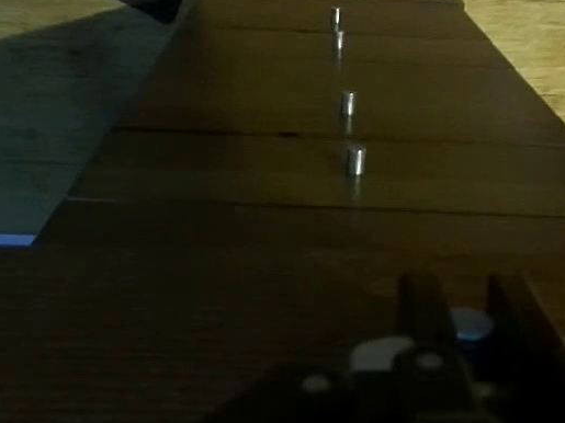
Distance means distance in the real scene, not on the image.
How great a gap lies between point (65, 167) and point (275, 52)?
587 millimetres

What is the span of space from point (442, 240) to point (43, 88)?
0.949 meters

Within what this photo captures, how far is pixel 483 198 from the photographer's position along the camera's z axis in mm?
502

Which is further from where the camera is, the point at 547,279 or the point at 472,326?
the point at 547,279

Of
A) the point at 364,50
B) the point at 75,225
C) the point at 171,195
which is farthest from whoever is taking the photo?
the point at 364,50

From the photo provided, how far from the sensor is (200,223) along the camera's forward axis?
0.463 meters

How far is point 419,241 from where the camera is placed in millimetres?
447

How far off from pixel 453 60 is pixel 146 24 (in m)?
0.556

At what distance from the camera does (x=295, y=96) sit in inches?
27.35

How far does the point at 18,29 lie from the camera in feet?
4.002

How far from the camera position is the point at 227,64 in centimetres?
78.9

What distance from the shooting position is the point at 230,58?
31.80 inches

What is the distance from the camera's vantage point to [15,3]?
120.5 centimetres

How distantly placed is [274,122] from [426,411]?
1.750 ft

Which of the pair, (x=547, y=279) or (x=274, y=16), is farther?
(x=274, y=16)

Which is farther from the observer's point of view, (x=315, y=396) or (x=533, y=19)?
(x=533, y=19)

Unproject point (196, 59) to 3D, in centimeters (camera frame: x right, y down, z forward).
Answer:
(-8.4, -15.0, 80.4)

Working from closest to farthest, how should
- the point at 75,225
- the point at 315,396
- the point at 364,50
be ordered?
the point at 315,396
the point at 75,225
the point at 364,50

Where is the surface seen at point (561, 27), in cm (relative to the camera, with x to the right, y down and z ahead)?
(41.0, -27.0, 117.6)

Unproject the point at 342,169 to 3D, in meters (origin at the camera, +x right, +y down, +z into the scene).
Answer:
(0.041, -0.028, 0.544)

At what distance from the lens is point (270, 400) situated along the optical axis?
0.378 ft

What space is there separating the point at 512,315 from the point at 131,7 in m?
1.133

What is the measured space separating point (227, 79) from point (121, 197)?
27.8 centimetres
